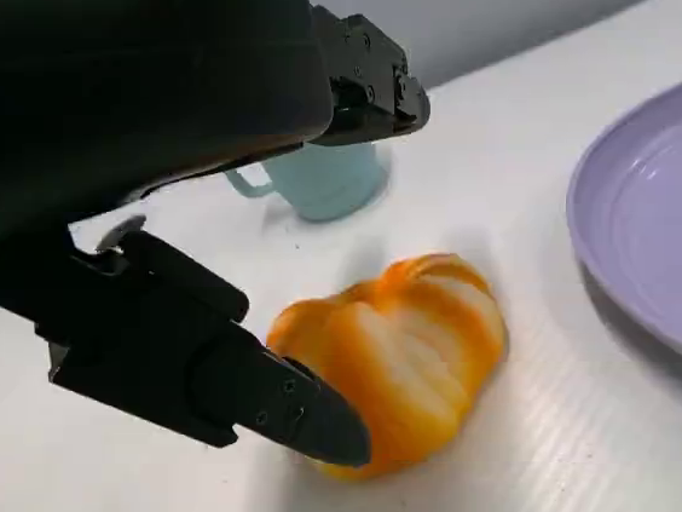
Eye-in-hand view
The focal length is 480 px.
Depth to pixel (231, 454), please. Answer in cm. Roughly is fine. 22 cm
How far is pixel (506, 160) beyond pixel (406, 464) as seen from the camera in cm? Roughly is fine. 12 cm
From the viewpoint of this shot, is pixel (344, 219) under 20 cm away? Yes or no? No
